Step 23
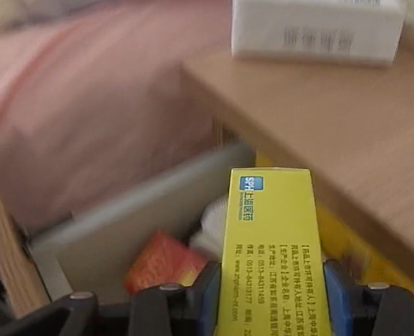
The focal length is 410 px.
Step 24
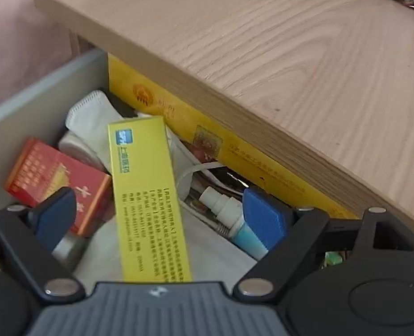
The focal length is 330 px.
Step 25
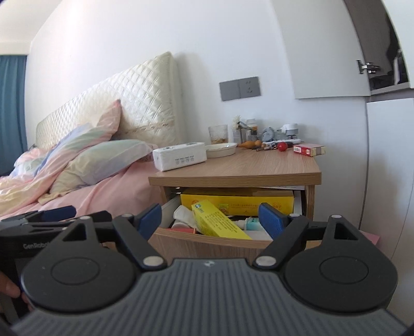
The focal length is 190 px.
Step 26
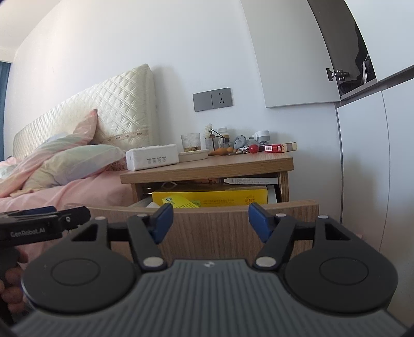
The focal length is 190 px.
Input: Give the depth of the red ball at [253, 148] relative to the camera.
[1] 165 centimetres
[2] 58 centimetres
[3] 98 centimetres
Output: 2
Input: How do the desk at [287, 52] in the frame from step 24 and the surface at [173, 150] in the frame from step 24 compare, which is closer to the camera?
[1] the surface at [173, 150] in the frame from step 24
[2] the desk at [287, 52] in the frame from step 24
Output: 2
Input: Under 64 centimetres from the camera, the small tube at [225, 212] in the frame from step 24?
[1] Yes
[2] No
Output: 1
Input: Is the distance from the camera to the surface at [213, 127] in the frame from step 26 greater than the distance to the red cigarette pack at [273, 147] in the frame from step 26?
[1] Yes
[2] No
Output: 1
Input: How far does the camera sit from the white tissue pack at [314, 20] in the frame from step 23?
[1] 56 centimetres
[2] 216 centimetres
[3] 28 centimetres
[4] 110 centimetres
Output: 3
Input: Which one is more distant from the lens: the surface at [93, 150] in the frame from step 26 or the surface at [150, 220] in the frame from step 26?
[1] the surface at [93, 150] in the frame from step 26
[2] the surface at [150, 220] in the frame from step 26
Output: 1
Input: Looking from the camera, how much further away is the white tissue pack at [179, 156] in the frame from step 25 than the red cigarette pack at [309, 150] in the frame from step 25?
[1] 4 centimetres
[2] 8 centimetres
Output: 2
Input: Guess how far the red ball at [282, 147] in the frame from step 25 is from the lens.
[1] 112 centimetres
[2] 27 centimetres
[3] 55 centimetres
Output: 3
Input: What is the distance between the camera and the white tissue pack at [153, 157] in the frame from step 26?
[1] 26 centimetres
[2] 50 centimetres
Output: 2
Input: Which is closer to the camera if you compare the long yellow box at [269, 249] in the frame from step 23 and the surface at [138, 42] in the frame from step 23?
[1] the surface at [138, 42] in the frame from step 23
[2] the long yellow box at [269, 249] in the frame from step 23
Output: 2
